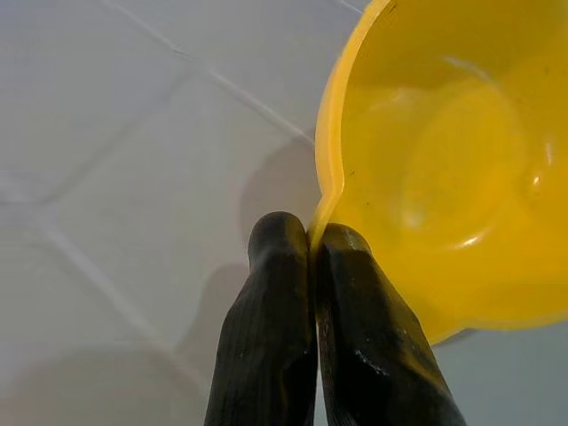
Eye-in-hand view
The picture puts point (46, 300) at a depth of 12.9 cm.
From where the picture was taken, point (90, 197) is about 15.0 cm away.
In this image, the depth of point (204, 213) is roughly 15.1 cm.
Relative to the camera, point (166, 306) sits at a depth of 13.2 cm.
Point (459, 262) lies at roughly 14.5 cm from the camera.
